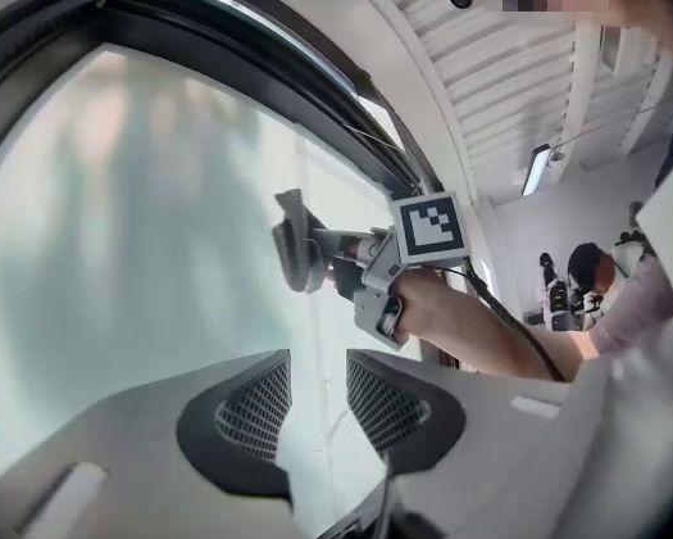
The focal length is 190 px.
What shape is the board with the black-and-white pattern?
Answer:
Square
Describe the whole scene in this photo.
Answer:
A hand works a mechanical gripper that holds a soft grey item against a large, pale, cloudy panel with a dark frame. The camera's own two dark, mesh-patterned fingers are at the bottom. On the right is a room with a white ridged ceiling, a lit light and a person in a dark cap.
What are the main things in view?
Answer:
Pale panel, grippers, grey soft item, marker, hand, person, ceiling light
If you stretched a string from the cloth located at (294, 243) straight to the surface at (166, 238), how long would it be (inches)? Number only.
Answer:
5.7
